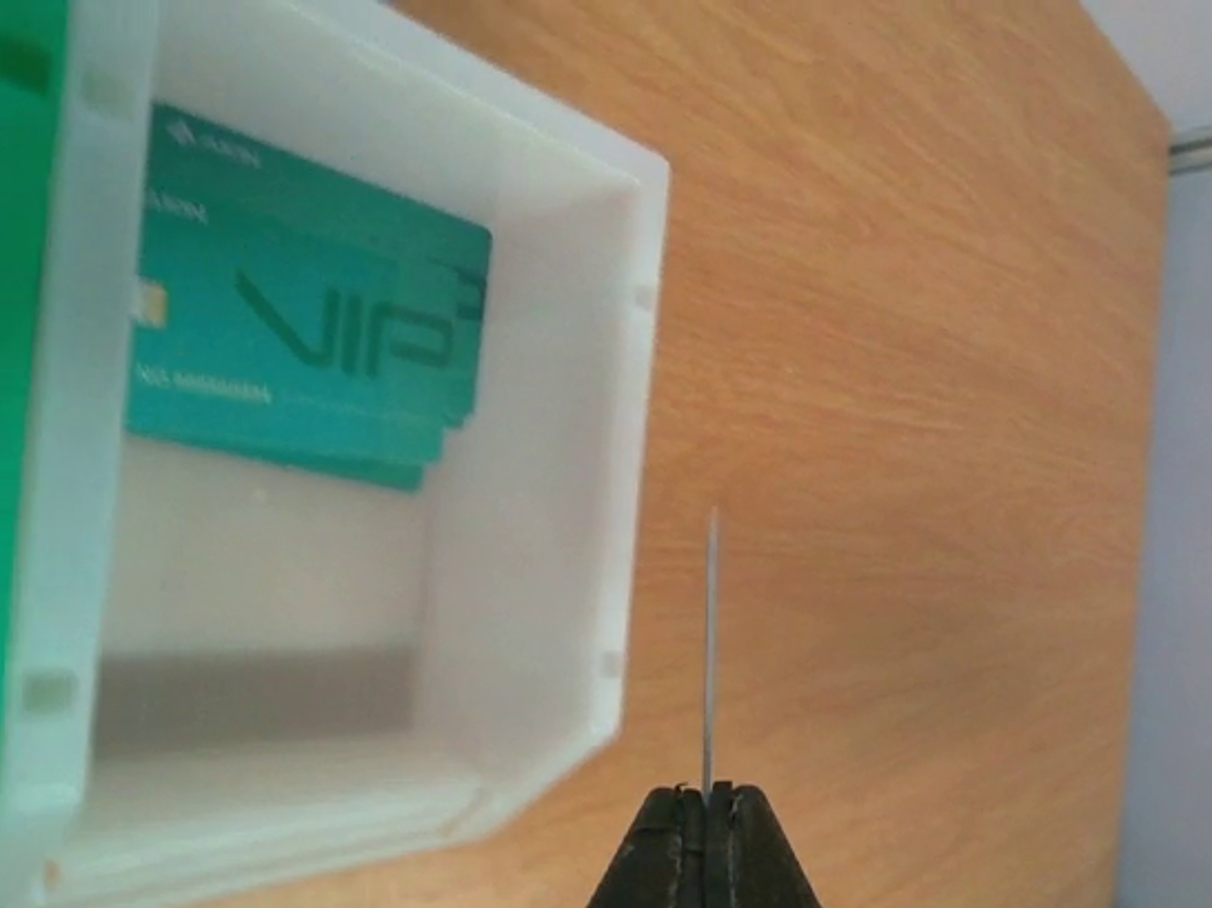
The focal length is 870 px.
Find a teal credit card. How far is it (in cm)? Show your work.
Position in the image: (309, 311)
Opposite edges: (273, 460), (331, 169)
Span in pixels = √((331 - 273)² + (460 - 169)²) = 297 px
Actual span ≈ 7.1 cm
Distance from the camera = focal length × actual span / span in pixels = 870 × 7.1 / 297 = 20.8 cm
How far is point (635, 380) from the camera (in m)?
0.209
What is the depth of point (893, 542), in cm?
45.3
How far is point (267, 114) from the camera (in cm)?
18.2
